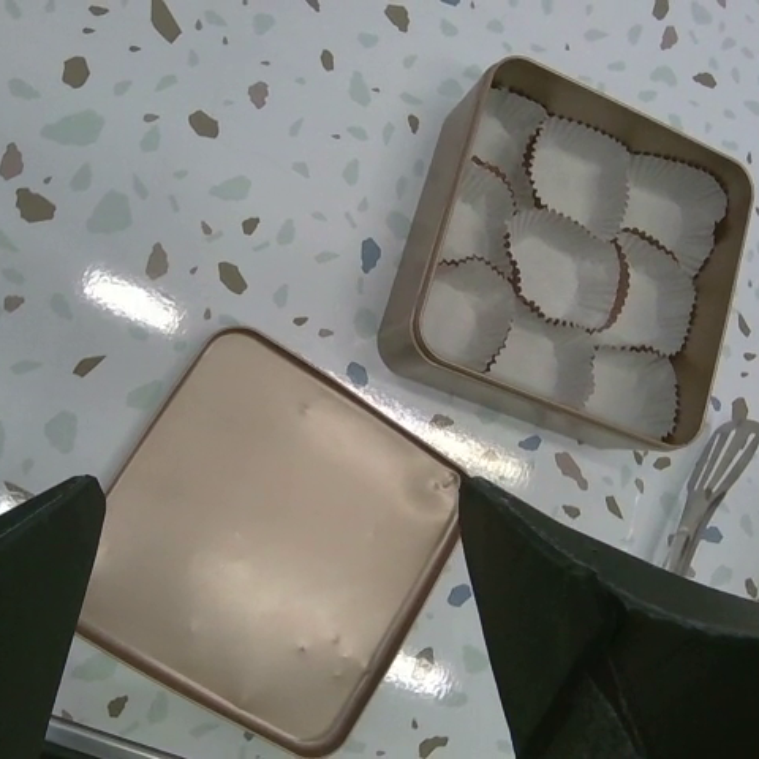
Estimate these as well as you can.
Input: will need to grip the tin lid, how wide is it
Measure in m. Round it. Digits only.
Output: 0.18
